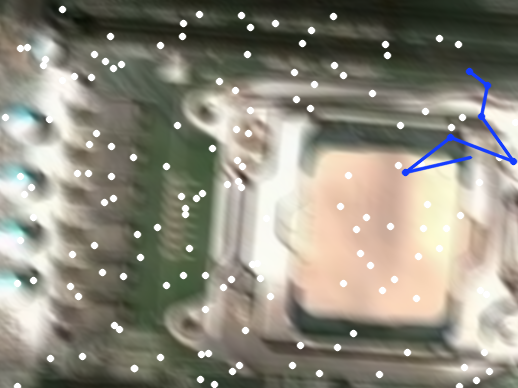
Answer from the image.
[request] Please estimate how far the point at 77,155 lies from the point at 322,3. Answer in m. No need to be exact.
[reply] around 0.08 m
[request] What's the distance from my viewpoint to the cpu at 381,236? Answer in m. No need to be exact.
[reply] around 0.19 m
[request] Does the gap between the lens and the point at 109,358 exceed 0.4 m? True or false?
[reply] false
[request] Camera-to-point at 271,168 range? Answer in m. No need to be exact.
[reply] around 0.19 m
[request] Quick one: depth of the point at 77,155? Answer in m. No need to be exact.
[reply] around 0.20 m
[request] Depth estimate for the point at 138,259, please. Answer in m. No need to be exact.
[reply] around 0.20 m
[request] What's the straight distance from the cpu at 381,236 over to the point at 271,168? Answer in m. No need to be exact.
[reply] around 0.03 m
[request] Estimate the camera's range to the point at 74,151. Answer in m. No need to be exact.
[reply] around 0.20 m
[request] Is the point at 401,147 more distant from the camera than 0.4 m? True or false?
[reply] false
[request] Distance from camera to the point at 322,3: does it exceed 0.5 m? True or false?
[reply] false
